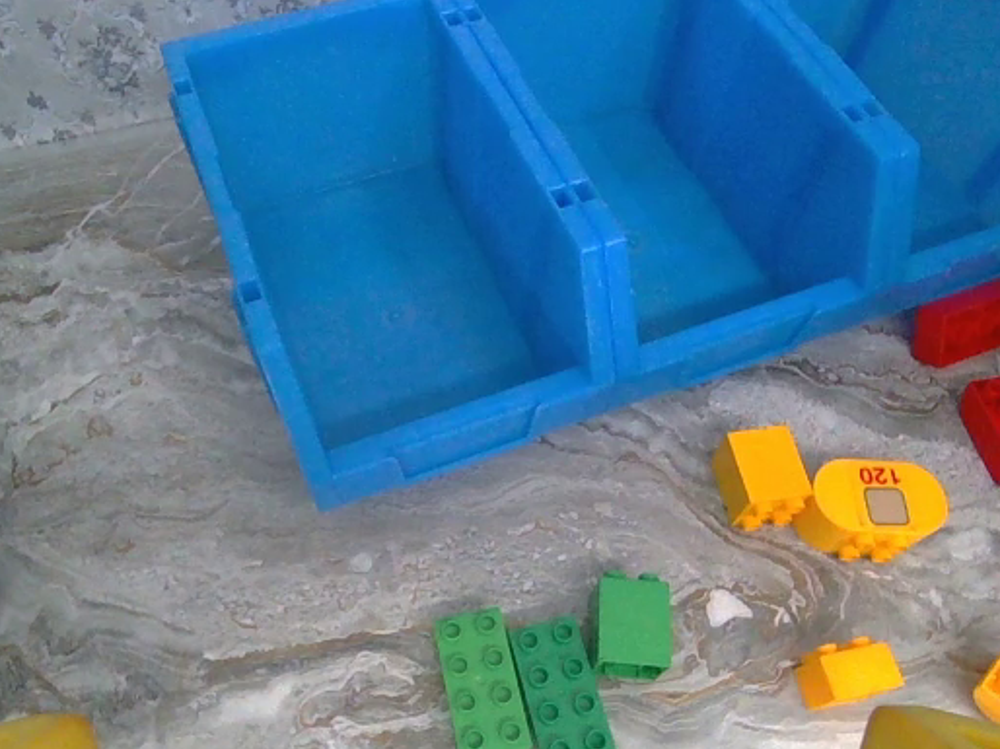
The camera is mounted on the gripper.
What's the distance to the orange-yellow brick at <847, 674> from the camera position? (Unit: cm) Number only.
32.8
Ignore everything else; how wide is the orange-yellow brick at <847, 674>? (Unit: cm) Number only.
2.3
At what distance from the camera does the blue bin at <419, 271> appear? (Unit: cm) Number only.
45.8
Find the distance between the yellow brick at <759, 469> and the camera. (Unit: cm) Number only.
37.0
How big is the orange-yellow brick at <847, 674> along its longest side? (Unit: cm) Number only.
4.2
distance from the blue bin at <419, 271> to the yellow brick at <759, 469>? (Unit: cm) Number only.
22.5
